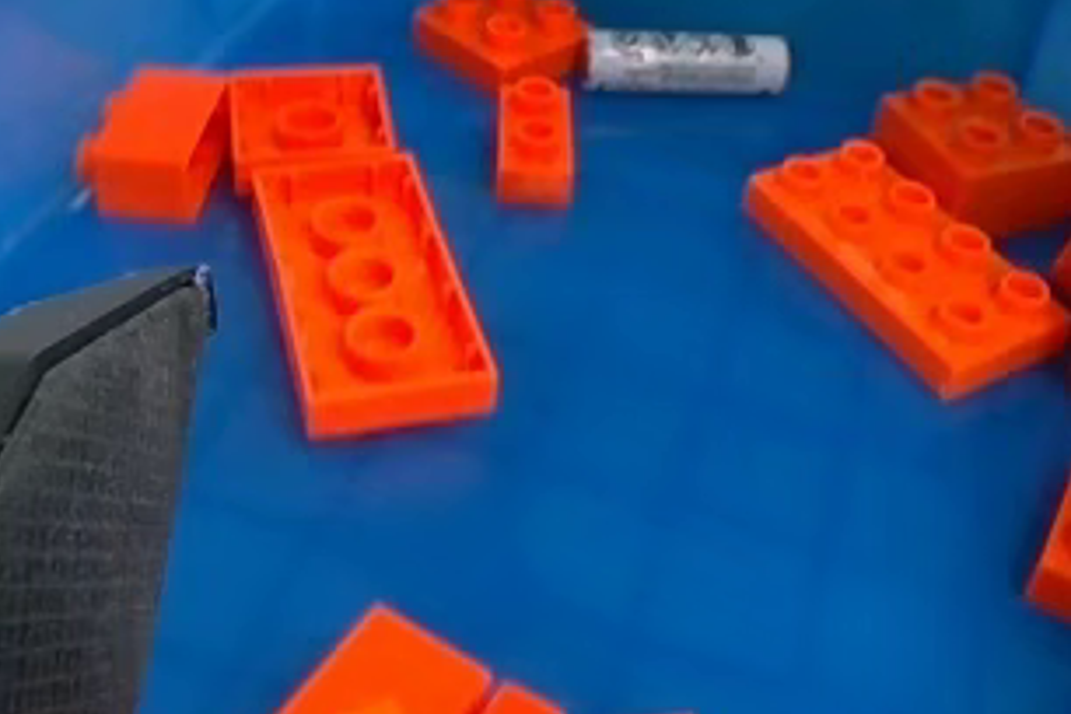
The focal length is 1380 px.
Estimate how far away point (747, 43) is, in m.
0.299
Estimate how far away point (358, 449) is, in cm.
21.0
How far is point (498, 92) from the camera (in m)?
0.289
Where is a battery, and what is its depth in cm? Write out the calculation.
Position in the image: (684, 64)
Edge pixels: (586, 60), (789, 67)
Apparent size = √((789 - 586)² + (67 - 60)²) = 203 px
True size ≈ 4.5 cm
Depth = focal length × true size / apparent size = 1380 × 4.5 / 203 = 30.6 cm
